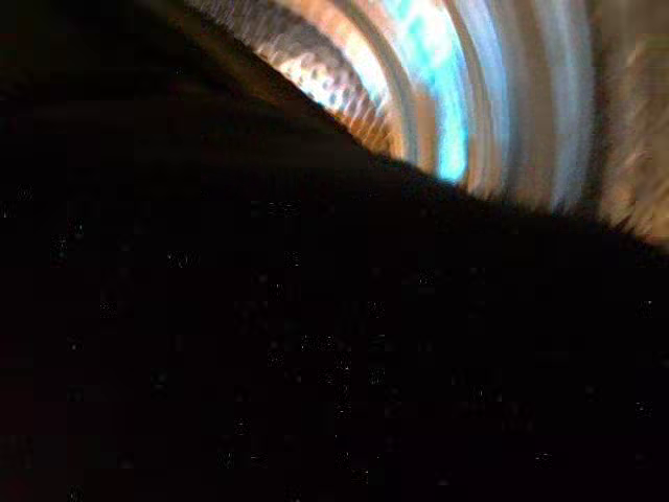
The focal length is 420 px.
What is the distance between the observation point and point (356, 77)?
0.42m

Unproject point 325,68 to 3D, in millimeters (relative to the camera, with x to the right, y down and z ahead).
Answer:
(-9, -179, 424)

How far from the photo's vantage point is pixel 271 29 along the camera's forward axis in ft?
1.38

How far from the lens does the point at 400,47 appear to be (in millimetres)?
402

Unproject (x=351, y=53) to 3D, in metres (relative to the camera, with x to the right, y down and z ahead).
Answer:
(0.017, -0.190, 0.416)

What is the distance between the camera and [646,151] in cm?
27.7

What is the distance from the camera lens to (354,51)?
41.5cm

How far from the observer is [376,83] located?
0.42 meters

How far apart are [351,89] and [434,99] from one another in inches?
3.27

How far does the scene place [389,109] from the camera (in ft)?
1.40

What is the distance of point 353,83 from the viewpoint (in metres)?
0.42

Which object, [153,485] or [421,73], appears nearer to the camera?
[153,485]

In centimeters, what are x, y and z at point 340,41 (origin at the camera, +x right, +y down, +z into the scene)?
(0.5, -20.2, 41.4)

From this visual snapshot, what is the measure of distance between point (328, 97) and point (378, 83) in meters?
0.05

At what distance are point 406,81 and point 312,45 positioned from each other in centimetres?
10.0

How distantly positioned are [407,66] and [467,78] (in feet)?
0.19

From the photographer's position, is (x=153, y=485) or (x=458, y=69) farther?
(x=458, y=69)

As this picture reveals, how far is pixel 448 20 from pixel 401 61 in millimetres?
53

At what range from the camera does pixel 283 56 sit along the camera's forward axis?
0.43 metres

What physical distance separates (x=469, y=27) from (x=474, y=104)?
0.07 m
